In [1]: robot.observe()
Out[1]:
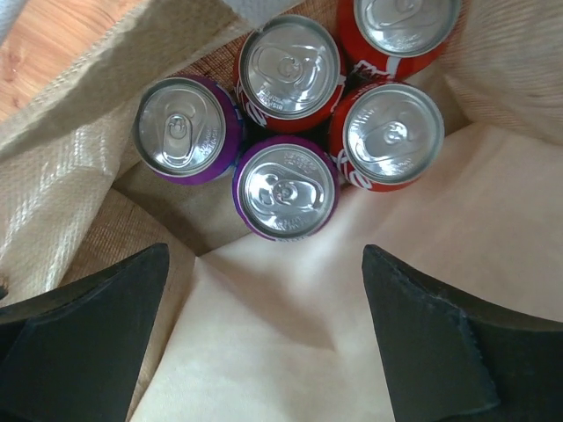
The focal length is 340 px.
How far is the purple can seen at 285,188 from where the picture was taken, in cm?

19.0 centimeters.

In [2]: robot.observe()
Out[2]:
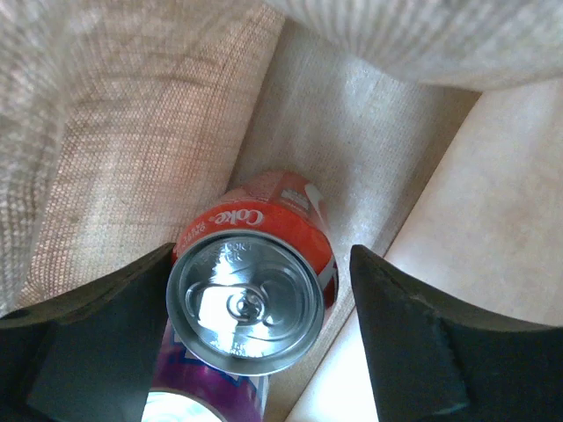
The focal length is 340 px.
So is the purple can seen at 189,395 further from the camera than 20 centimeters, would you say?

No.

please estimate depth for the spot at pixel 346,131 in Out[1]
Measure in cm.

18.6 centimeters.

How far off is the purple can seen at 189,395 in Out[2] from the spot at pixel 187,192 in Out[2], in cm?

9.8 centimeters.

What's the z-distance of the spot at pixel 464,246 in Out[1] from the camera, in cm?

19.0 centimeters.

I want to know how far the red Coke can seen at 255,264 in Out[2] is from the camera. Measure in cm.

11.1 centimeters.

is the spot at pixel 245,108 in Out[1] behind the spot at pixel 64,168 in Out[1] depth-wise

Yes.

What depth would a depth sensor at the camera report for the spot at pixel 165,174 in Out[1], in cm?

18.8 centimeters.

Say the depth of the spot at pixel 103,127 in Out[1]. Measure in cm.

15.9 centimeters.

